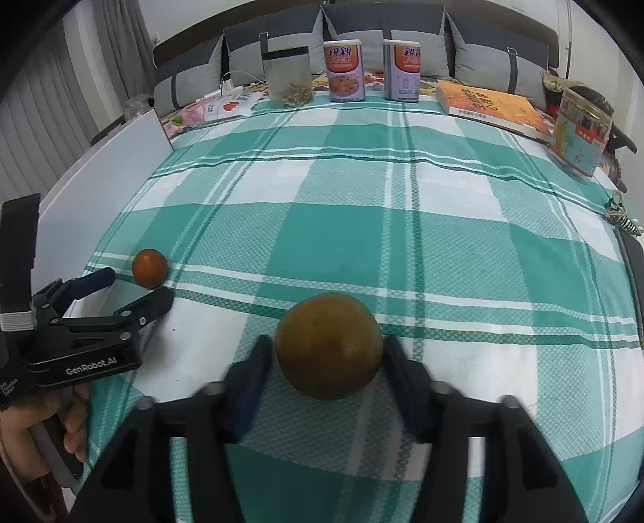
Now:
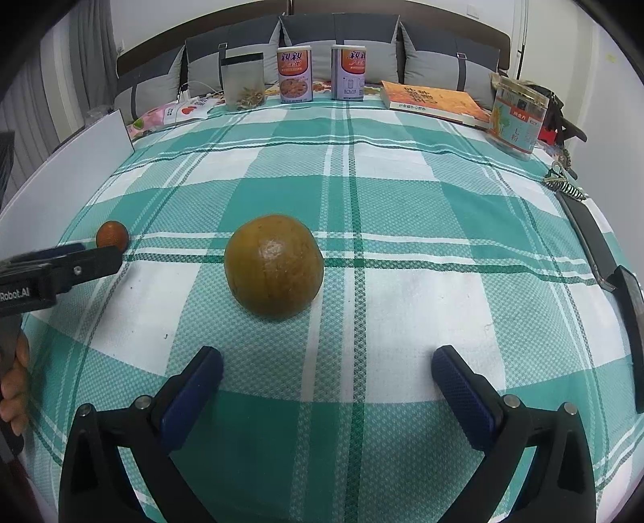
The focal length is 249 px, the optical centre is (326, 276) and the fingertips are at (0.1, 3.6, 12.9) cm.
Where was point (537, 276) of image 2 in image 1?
[588, 346]
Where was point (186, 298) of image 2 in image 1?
[233, 355]
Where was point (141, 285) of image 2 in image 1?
[183, 329]
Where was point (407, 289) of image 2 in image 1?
[464, 368]
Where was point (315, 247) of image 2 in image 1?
[374, 329]
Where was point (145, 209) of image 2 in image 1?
[185, 230]
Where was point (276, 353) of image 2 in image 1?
[326, 427]
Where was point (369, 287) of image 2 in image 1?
[427, 364]
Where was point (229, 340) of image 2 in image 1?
[279, 409]
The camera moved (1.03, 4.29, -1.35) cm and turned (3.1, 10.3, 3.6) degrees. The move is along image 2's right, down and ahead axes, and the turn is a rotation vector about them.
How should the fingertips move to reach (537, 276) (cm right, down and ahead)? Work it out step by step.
In image 1: (588, 346)
Lens distortion: too large to triangulate
Estimated depth ≈ 13.5 cm
Right of the camera ≈ 15.8 cm
Down from the camera ≈ 0.0 cm
From the fingertips = (right, down, depth) − fingertips = (15.8, 0.0, 13.5) − (0.1, 3.6, 12.9) = (15.7, -3.6, 0.6) cm
Would closing now pinch that exact spot? no
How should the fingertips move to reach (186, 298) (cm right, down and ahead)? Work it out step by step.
In image 1: (233, 355)
Lens distortion: large, but it has little effect on this depth
With the camera's turn undone = (233, 355) rotated by (-3.1, -10.3, -3.6) degrees = (181, 386)
Disparity in y = 386 − 298 = 88 px
Pixels from centre = 386 − 276 = 110 px
Depth = (focal length × move down − pixels from centre × move ahead) ÷ disparity = (249 × 4.29 − 110 × (-1.35)) ÷ 88 = (1068.21 − (-148.5)) ÷ 88 = 1216.71 ÷ 88 = 13.8 cm
Right of the camera ≈ -8.7 cm
Down from the camera ≈ 1.4 cm
From the fingertips = (right, down, depth) − fingertips = (-8.7, 1.4, 13.8) − (0.1, 3.6, 12.9) = (-8.8, -2.2, 0.9) cm
Would closing now pinch that exact spot? no
